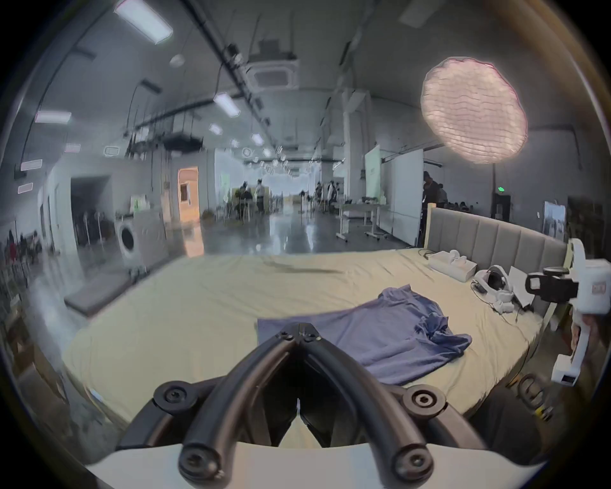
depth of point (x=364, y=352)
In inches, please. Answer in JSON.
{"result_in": 16.1}
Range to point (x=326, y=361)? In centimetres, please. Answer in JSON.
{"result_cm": 6.9}
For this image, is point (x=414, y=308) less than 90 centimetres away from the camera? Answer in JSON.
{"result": true}
